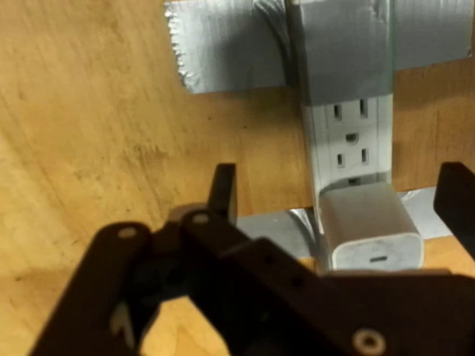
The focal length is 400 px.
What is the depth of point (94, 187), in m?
0.252
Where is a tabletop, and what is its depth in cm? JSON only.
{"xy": [62, 102], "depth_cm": 22.0}
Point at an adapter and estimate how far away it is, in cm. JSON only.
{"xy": [324, 142], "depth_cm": 20.9}
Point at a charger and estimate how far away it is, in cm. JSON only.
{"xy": [370, 231], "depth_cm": 18.9}
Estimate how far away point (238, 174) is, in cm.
25.2
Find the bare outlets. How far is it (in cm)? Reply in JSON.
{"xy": [351, 138], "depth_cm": 21.2}
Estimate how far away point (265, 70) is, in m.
0.214
